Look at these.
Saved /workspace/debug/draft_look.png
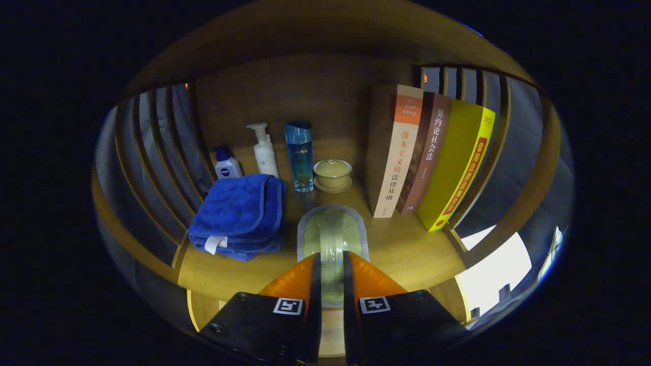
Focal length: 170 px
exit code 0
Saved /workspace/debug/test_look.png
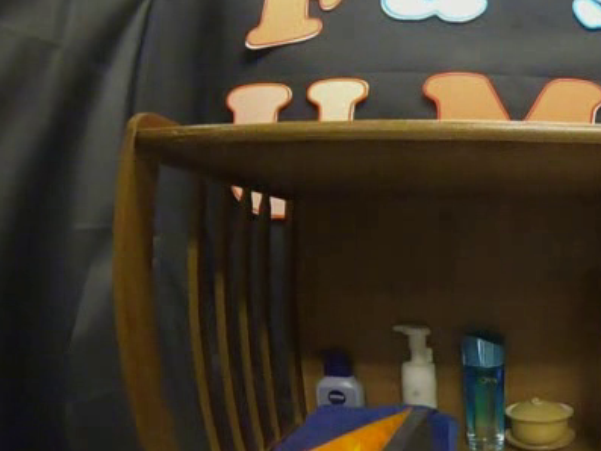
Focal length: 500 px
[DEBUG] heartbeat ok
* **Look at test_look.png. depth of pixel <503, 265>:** 593 millimetres.
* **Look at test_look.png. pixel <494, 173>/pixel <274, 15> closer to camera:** Pixel <494, 173>.
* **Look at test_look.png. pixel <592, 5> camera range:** 868 millimetres.
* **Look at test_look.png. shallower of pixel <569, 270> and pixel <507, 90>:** Pixel <569, 270>.
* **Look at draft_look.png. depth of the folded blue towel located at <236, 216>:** 231 millimetres.
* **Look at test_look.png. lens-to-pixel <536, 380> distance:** 564 millimetres.
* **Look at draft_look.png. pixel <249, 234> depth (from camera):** 225 millimetres.
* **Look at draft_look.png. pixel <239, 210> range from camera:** 235 millimetres.
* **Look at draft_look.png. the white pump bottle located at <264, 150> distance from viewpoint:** 326 millimetres.
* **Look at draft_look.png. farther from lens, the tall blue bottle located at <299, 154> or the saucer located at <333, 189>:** The saucer.
